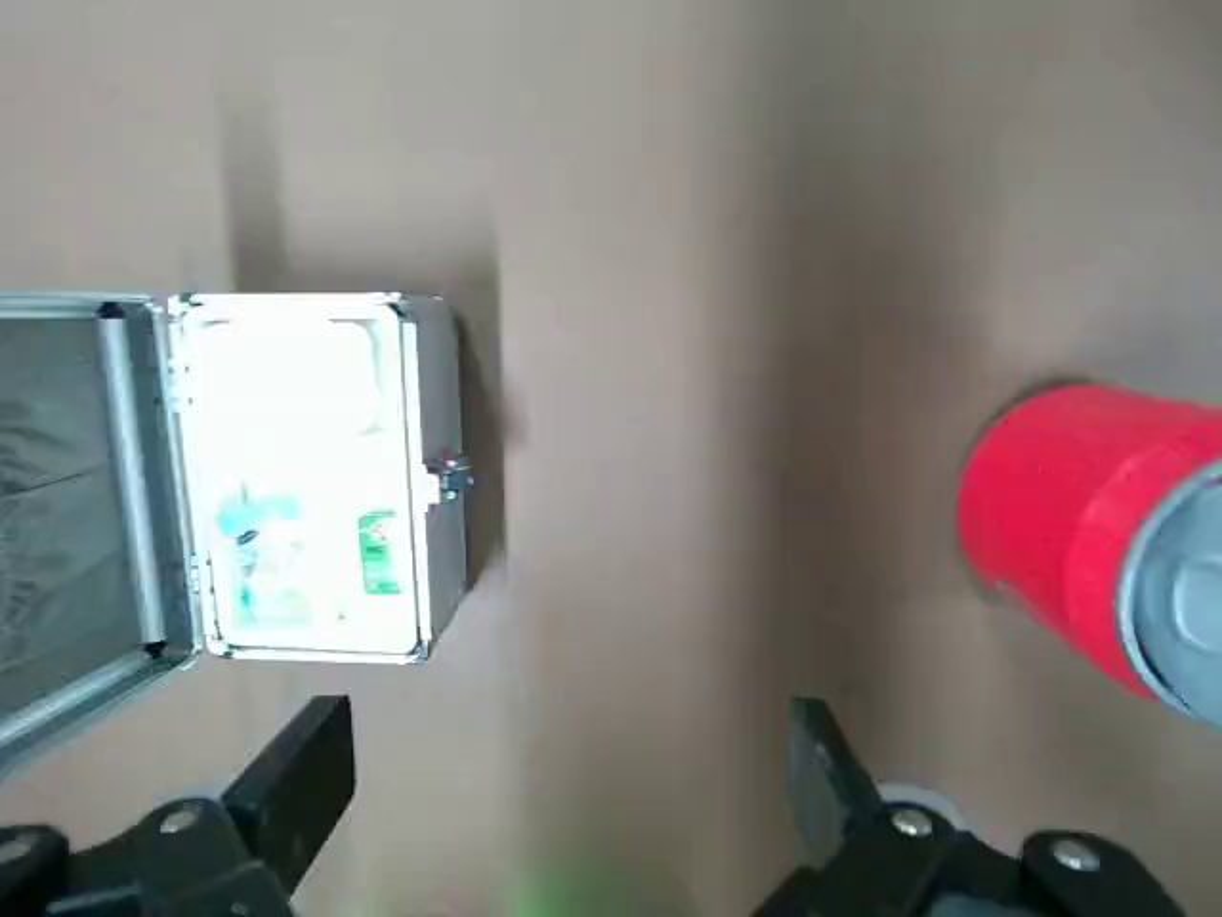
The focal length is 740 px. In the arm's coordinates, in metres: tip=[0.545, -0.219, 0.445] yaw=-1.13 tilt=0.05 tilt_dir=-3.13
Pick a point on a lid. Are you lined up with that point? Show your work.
Lid: at (1173, 568)
Going straight down, the gripper lands at: (625, 435)
Gap right in the picture ≈ 0.298 m
Gap up in the picture ≈ -0.046 m
Picture right, in the arm's axes = (cos(yaw), sin(yaw)) = (cos(-1.13), sin(-1.13)) = (0.427, -0.904)
Picture up, in the arm's axes = (-sin(yaw), cos(yaw)) = (0.904, 0.427)
Move = gap right · picture right + gap up · picture up = 0.298 · (0.427, -0.904) + (-0.046) · (0.904, 0.427) = (0.086, -0.289) m
Goal = tip + move = (0.545, -0.219) + (0.086, -0.289) = (0.631, -0.508) m
Distance to move = √(0.086² + (-0.289)²) = 0.302 m
Lined up (within 0.02 m)? 0.302 ≥ 0.02, so no
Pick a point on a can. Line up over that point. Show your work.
Can: at (1089, 511)
Going straight down, the gripper lands at: (625, 435)
Gap right in the picture ≈ 0.272 m
Gap up in the picture ≈ -0.022 m
Picture right, in the arm's axes = (cos(yaw), sin(yaw)) = (cos(-1.13), sin(-1.13)) = (0.427, -0.904)
Picture up, in the arm's axes = (-sin(yaw), cos(yaw)) = (0.904, 0.427)
Move = gap right · picture right + gap up · picture up = 0.272 · (0.427, -0.904) + (-0.022) · (0.904, 0.427) = (0.096, -0.255) m
Goal = tip + move = (0.545, -0.219) + (0.096, -0.255) = (0.641, -0.474) m
Distance to move = √(0.096² + (-0.255)²) = 0.272 m
Lined up before moving (within 0.02 m)? 0.272 ≥ 0.02, so no
